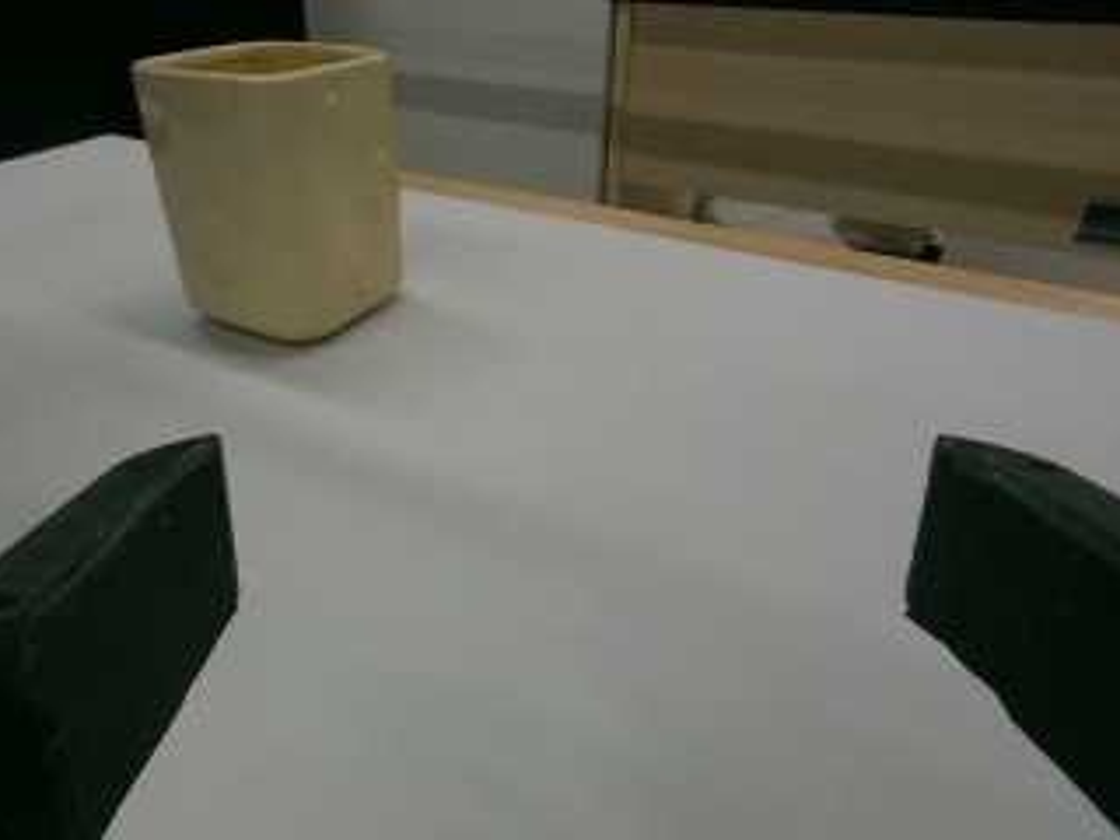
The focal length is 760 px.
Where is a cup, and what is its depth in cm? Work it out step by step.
Position in the image: (267, 187)
Edge pixels: (161, 201), (395, 182)
Size in the image = √((395 - 161)² + (201 - 182)²) = 235 px
Actual size ≈ 9.6 cm
Depth = focal length · actual size / size in the image = 760 · 9.6 / 235 = 31.0 cm
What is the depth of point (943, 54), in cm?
116.7
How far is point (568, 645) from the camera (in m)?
0.19
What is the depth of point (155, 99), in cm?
28.7
